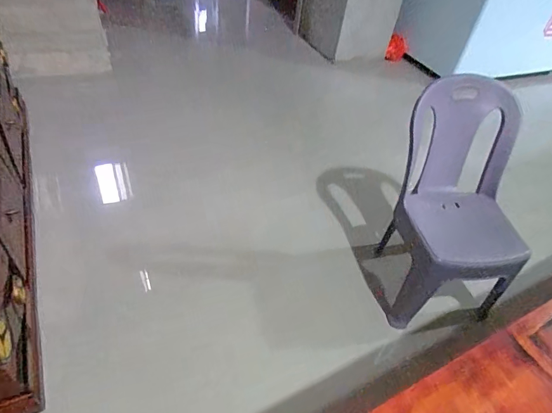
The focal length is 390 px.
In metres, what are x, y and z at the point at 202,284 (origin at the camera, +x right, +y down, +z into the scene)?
(-0.243, 0.259, 1.286)

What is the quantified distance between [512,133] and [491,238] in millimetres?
330

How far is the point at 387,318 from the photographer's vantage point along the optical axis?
1.226 metres

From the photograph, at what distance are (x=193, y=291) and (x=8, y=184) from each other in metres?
0.631

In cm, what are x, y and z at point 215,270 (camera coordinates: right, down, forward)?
(-20.2, 21.5, 129.5)

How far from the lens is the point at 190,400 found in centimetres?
109.1

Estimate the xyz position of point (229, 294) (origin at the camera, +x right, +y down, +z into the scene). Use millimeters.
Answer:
(-154, 293, 1284)

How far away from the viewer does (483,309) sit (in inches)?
50.45

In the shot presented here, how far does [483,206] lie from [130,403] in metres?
1.214

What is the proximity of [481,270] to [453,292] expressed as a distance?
0.304 metres

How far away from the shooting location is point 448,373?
0.599 meters

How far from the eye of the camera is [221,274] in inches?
50.87

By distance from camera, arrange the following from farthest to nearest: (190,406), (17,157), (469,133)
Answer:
(17,157) → (469,133) → (190,406)

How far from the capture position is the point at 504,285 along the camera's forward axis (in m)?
1.153

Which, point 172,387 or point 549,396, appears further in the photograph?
point 172,387

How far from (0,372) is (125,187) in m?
1.328

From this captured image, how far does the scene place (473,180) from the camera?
48.73 inches

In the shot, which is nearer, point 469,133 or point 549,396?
point 549,396

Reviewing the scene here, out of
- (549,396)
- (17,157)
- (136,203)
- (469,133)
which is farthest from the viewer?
(136,203)

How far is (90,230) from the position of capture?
2.058m

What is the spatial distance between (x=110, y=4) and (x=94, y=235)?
1.362 m

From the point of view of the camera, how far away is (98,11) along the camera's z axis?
2.374 m

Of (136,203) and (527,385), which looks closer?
(527,385)
